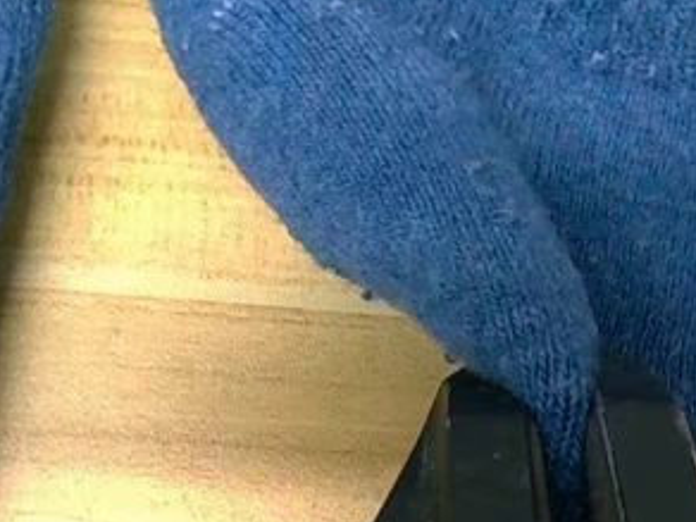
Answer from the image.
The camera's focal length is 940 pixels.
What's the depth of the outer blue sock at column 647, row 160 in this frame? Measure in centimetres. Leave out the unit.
10.1
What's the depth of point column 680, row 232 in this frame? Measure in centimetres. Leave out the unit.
9.9
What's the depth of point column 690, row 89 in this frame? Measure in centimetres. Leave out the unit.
10.3
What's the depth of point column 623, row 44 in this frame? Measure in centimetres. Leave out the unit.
10.6
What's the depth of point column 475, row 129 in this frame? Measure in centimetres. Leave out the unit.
9.3
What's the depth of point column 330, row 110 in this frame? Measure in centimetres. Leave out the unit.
9.2
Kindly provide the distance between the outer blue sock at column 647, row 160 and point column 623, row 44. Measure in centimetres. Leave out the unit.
1.5
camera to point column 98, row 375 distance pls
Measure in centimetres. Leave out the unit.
11.1
